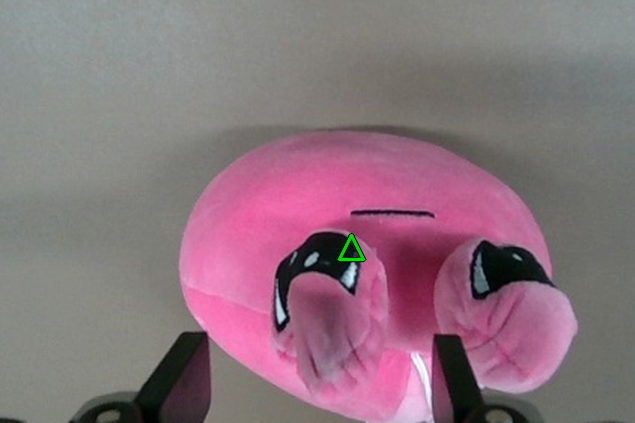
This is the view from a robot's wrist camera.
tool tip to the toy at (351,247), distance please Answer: 5.5 cm.
